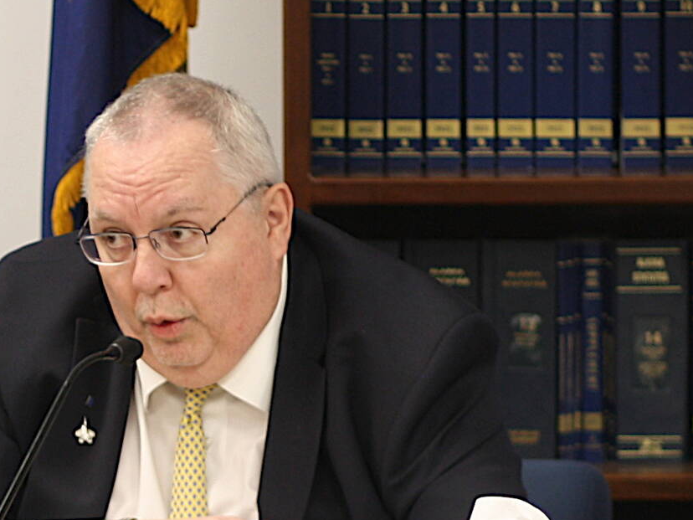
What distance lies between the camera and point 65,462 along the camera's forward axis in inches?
162

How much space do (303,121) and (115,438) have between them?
4.77 feet

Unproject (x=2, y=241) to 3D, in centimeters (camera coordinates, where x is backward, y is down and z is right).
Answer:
(-627, -3, -62)

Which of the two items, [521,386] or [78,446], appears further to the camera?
[521,386]

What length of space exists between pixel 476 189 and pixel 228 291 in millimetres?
1497

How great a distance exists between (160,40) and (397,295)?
1470 millimetres

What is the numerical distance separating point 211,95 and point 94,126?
5.7 inches

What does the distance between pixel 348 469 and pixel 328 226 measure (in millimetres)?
490

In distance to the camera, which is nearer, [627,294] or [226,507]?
[226,507]

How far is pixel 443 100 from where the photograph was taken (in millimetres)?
5664

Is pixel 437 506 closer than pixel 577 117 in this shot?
Yes

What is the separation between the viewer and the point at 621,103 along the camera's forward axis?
5.66 metres

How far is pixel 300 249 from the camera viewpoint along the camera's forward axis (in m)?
4.40

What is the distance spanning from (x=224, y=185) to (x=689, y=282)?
5.81ft

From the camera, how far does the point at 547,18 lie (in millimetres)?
5624

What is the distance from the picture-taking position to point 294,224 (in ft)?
14.8

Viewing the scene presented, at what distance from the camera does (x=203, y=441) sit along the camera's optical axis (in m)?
4.19

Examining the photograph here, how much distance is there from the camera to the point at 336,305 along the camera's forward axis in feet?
14.1

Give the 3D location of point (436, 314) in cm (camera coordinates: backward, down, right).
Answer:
(-425, 7, 11)

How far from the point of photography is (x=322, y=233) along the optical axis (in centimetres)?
445

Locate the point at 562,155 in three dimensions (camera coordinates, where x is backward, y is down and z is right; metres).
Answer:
(-5.63, -0.17, 0.35)
